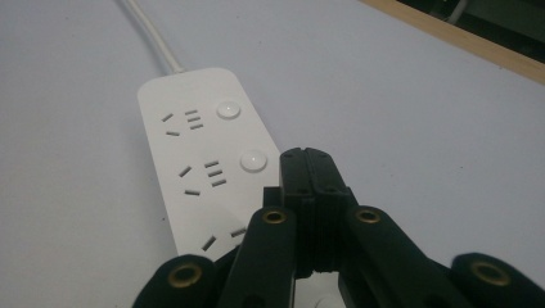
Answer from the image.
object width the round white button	14 millimeters
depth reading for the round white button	154 millimeters
